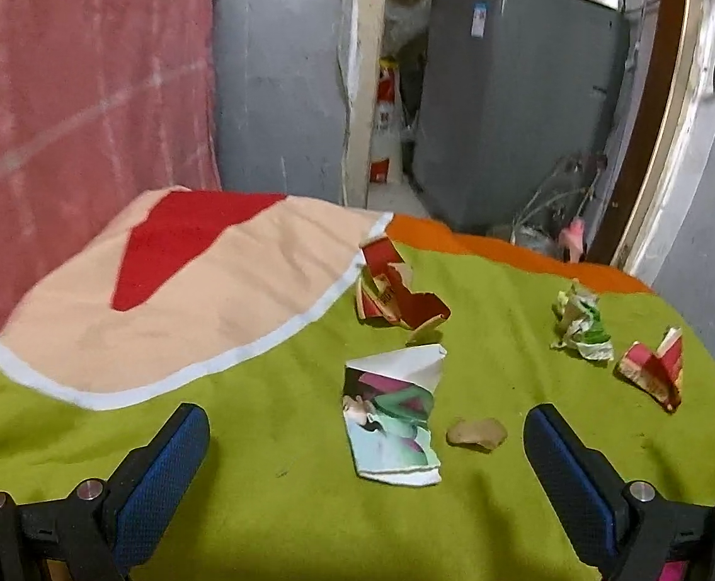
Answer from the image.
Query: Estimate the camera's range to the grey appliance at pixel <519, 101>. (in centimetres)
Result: About 90.1 cm from the camera.
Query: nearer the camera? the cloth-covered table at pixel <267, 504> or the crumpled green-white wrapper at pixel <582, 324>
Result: It's the cloth-covered table.
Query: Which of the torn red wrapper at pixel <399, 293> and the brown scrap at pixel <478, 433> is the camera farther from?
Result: The torn red wrapper lies farther out.
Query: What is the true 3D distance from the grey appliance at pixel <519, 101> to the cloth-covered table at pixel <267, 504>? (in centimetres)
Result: The distance is about 109.2 cm.
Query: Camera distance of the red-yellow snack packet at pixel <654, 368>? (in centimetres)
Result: 18.3 cm.
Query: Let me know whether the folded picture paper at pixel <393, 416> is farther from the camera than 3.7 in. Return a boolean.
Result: true
